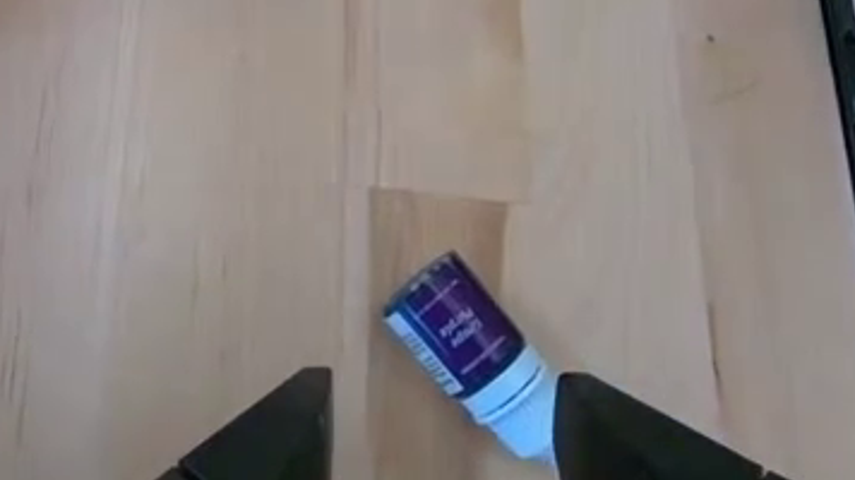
Is the purple-labelled bottle at (459, 346) inside 0.07 m of the manipulator's finger tips? (yes/no)
Yes.
